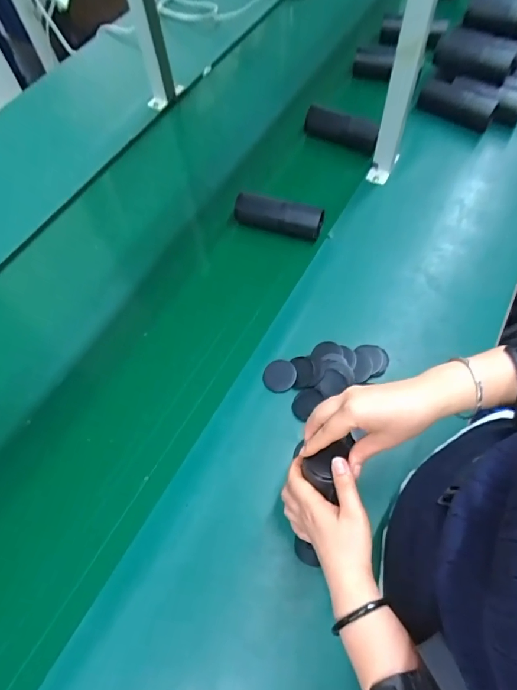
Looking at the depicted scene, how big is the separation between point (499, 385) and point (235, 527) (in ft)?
1.233

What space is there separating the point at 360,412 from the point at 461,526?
0.124 meters

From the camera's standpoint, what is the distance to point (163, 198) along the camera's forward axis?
1.337 metres

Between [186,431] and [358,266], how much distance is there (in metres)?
0.427

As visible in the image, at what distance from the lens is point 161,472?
59.5cm

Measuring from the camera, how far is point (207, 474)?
592 mm

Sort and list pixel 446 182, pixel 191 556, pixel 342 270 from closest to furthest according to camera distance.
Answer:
pixel 191 556 < pixel 342 270 < pixel 446 182

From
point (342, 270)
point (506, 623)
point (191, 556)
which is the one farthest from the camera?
point (342, 270)

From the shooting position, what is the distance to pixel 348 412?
377 millimetres

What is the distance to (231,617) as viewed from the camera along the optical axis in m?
0.486

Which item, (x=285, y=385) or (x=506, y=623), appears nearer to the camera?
(x=506, y=623)

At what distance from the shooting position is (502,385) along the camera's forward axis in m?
0.360

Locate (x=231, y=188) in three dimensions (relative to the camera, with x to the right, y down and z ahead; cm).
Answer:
(-7.6, -46.2, 126.9)

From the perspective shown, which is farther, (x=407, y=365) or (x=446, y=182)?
(x=446, y=182)

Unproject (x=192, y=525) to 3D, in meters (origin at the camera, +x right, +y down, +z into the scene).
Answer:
(-0.090, 0.250, 0.553)

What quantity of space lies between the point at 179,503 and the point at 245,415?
0.519ft

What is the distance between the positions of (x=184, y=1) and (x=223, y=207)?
1.839 feet

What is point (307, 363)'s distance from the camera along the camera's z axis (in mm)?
632

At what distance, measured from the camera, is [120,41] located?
48.73 inches

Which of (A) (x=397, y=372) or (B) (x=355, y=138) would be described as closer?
(A) (x=397, y=372)

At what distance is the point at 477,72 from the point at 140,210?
1009 mm

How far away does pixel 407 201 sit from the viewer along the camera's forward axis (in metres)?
0.841

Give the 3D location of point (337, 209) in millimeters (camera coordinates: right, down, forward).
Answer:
(221, -371, 1155)
